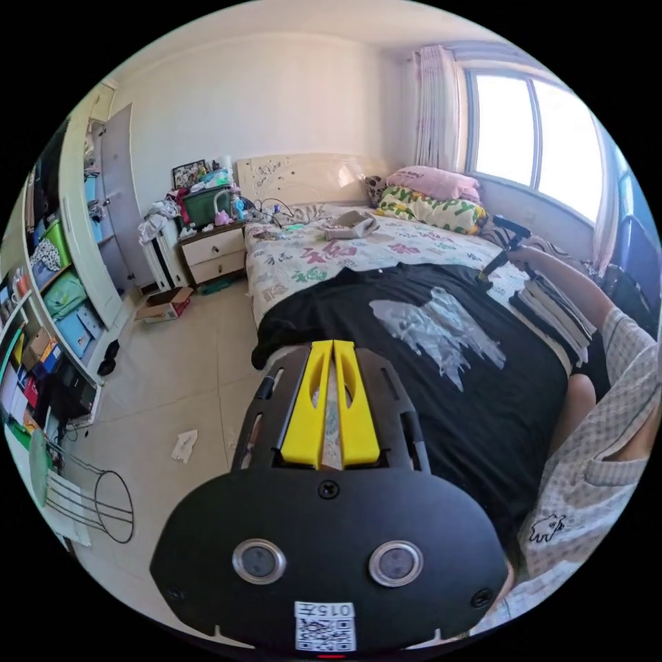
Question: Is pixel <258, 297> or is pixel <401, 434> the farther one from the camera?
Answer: Pixel <258, 297>.

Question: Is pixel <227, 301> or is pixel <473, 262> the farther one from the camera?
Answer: Pixel <227, 301>.

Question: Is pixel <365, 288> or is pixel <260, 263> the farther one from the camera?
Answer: Pixel <260, 263>.

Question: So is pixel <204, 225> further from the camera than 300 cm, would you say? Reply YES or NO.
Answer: NO.

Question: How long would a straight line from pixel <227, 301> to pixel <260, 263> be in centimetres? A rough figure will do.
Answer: 90 cm.

